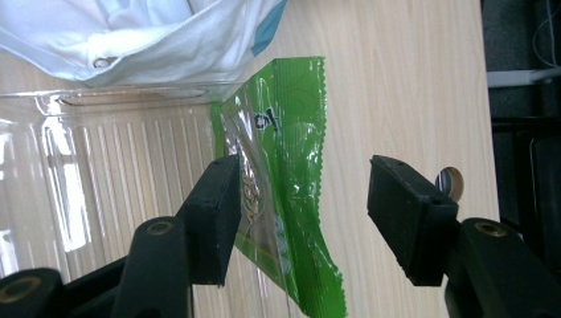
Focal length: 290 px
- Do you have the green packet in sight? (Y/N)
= Y
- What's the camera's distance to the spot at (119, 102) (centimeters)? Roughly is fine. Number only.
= 23
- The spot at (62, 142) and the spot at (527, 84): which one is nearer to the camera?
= spot at (62, 142)
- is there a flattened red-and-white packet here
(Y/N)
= N
